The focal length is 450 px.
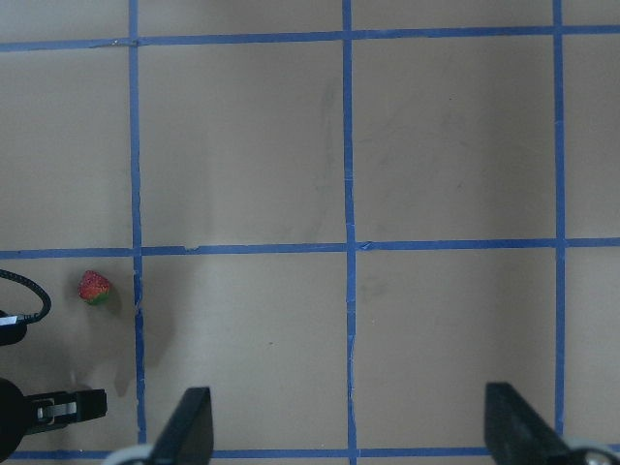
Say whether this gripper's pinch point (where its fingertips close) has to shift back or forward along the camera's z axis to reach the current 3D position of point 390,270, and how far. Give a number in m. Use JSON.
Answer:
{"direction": "forward", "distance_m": 0.349}

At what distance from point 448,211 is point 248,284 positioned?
24.0cm

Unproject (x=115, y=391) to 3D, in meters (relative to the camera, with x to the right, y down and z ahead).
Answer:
(-0.225, 0.182, 0.517)

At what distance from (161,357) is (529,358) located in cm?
41.9

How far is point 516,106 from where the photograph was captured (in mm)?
501

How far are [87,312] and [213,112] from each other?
27.0cm

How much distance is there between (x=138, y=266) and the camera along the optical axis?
20.21 inches

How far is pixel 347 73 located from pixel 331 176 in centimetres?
11.7

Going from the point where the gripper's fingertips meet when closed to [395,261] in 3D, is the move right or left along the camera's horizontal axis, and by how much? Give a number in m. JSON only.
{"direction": "right", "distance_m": 0.083}

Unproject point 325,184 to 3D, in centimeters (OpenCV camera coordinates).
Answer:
(1.6, -5.6, 50.8)

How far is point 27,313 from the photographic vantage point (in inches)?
20.28

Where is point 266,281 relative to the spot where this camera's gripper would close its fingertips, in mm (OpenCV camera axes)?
(-63, -4, 351)

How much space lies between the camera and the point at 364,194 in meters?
0.507

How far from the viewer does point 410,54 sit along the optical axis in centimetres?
50.1

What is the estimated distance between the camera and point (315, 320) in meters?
0.512

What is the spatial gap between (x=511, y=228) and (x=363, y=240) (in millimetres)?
166

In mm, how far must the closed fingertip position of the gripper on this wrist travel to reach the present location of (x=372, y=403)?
382

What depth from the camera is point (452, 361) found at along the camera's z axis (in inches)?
20.10

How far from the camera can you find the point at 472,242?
507mm

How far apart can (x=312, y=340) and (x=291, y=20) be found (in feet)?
1.184

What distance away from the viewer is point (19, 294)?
20.29 inches

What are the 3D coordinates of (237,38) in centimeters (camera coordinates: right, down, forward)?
(-8.2, -22.0, 50.4)
